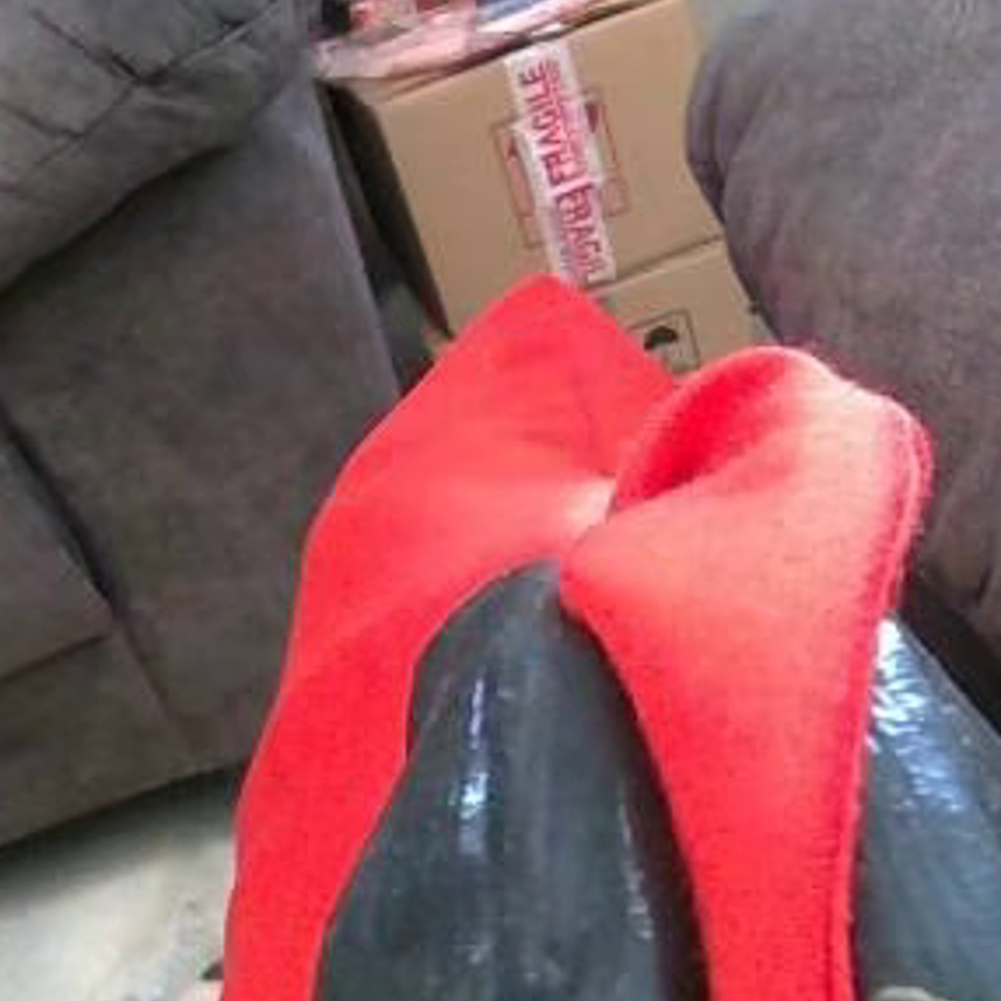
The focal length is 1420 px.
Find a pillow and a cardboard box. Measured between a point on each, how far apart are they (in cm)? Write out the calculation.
Pillow: at (120, 54), depth ≈ 68.7 cm
Cardboard box: at (516, 166), depth ≈ 94.8 cm
Offset in the image plane ≈ 19.8 cm
Depth offset = 94.8 - 68.7 = 26.1 cm
Straight-line distance = √(offset in the image plane² + depth offset²) = √(19.8² + 26.1²) = 32.8 cm
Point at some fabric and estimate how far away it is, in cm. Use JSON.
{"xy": [796, 505], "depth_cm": 6.5}
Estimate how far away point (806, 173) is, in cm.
29.2
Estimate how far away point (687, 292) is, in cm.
101.2
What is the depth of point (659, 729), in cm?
6.2
